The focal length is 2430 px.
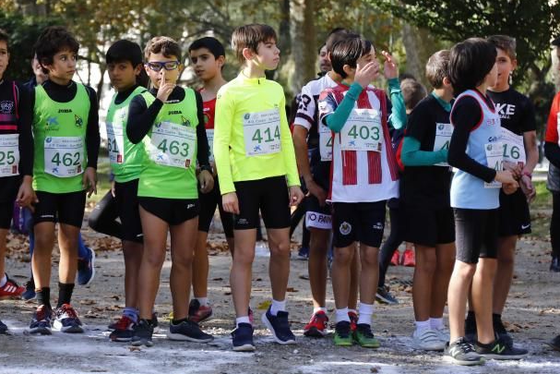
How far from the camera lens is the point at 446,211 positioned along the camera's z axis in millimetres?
15757

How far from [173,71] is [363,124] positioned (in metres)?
1.27

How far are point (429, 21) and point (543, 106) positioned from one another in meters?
28.3

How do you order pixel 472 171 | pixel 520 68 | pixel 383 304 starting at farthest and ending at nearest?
pixel 520 68, pixel 383 304, pixel 472 171

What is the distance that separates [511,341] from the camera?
15.3m

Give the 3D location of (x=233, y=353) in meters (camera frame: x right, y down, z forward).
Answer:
(-0.28, 1.01, 14.83)

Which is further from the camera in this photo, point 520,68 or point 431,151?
point 520,68

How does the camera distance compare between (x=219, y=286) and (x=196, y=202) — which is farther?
(x=219, y=286)

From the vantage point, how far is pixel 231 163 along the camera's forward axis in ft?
50.7

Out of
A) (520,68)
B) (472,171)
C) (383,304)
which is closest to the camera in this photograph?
(472,171)

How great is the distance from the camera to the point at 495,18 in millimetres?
37212

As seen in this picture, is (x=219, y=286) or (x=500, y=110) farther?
(x=219, y=286)

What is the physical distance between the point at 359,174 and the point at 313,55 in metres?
44.7

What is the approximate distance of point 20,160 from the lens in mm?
15564

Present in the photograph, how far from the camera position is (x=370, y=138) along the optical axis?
1558cm

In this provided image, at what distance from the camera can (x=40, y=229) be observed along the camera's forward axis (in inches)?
619

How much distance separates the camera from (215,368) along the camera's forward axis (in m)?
13.8

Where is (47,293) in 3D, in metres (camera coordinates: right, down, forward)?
(-1.54, 0.70, 16.09)

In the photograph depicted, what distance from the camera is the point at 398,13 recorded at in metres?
40.1

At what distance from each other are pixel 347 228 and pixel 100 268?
971cm

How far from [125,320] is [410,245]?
10.3 m

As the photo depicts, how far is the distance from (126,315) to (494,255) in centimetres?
255

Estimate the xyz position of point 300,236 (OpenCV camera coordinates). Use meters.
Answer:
(0.28, 0.68, 33.10)
